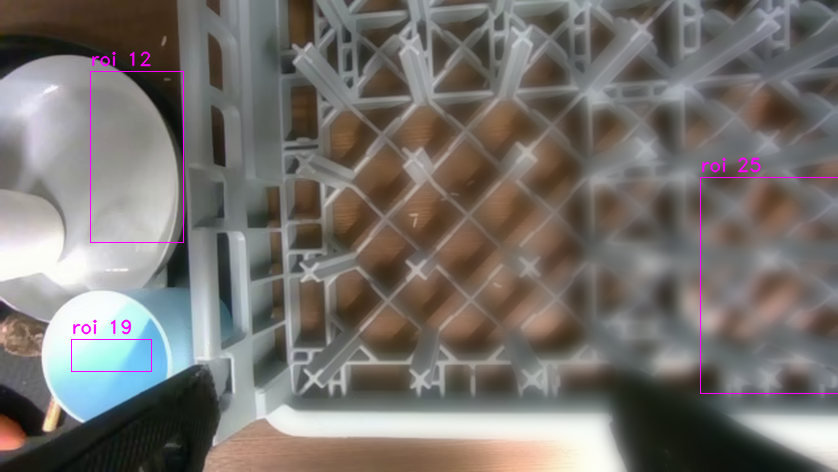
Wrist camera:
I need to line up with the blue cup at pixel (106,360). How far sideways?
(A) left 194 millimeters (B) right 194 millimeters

A

